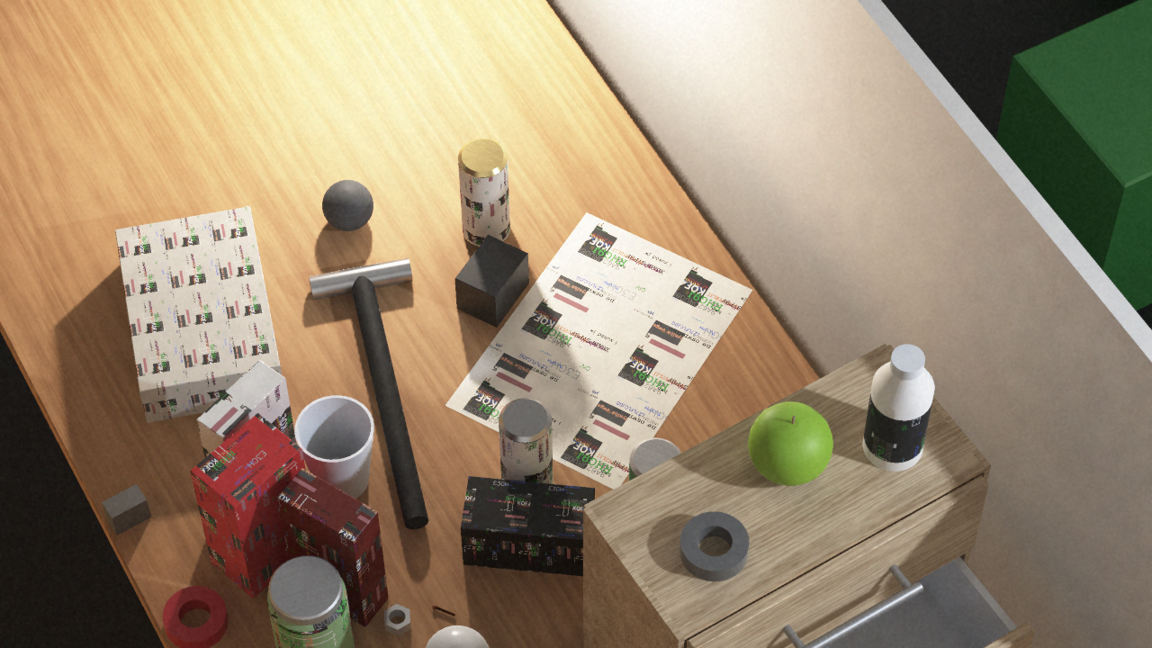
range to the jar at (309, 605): 2.54 m
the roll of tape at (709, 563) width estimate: 0.06 m
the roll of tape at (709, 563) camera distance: 2.39 m
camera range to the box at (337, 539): 2.56 m
